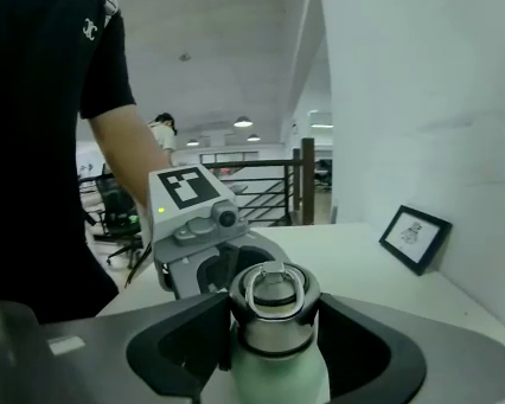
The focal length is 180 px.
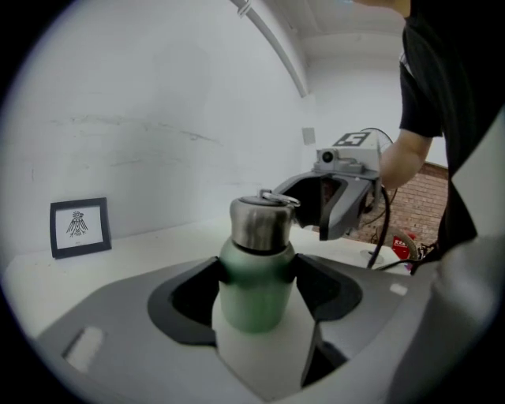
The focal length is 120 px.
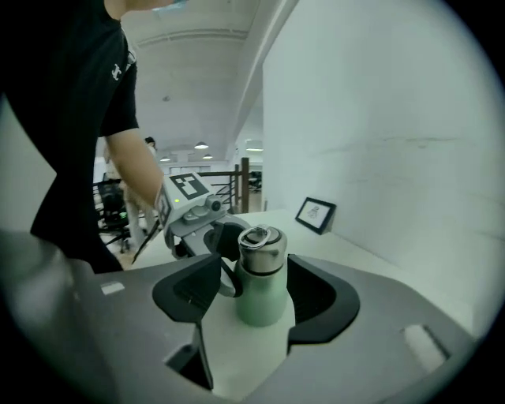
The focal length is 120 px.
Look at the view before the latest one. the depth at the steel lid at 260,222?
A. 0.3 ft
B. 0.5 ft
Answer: A. 0.3 ft
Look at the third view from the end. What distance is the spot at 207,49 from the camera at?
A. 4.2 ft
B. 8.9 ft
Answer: B. 8.9 ft
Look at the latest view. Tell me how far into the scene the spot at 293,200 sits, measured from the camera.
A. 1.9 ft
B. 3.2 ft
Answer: A. 1.9 ft
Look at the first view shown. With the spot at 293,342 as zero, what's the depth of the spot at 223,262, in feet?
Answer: 0.3 ft
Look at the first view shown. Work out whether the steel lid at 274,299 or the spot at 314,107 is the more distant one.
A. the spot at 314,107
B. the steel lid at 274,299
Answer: A. the spot at 314,107
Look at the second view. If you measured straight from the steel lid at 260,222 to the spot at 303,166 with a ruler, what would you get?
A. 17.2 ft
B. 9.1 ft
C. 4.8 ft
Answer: C. 4.8 ft
